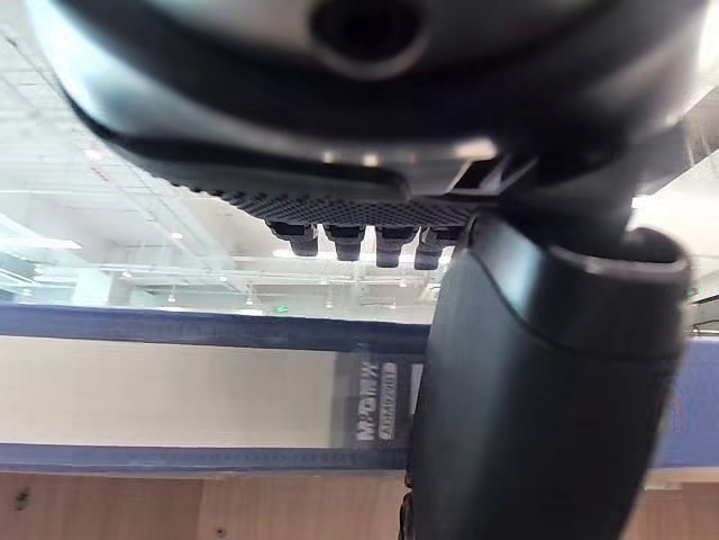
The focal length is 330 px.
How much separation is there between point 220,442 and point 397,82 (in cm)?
8.8

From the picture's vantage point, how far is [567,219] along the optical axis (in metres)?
0.049

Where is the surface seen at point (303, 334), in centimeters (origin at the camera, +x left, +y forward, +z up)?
(1.9, 8.9, -1.3)

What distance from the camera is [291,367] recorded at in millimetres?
88

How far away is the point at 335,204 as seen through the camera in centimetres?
6.4

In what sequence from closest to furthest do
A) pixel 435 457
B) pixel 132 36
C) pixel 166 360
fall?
pixel 132 36 → pixel 435 457 → pixel 166 360

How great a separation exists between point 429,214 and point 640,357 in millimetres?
41

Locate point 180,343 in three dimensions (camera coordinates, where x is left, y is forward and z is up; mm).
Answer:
(49, 85, -14)

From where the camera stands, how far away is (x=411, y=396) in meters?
0.092

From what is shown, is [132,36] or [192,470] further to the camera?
[192,470]

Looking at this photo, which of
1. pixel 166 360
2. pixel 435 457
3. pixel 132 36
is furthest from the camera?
pixel 166 360

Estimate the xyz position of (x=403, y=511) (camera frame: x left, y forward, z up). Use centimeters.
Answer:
(-0.8, 8.6, -5.7)

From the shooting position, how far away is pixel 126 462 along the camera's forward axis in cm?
8.1

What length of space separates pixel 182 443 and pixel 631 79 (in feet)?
0.365

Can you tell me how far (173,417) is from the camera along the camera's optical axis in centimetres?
8.4

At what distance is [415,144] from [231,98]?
2.7 centimetres

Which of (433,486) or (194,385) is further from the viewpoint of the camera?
(194,385)

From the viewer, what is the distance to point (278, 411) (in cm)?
8.7

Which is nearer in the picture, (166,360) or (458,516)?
(458,516)

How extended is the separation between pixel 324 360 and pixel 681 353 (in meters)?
0.071

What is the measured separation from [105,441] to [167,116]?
0.263 feet

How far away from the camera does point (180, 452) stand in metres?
0.083

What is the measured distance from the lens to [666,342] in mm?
44
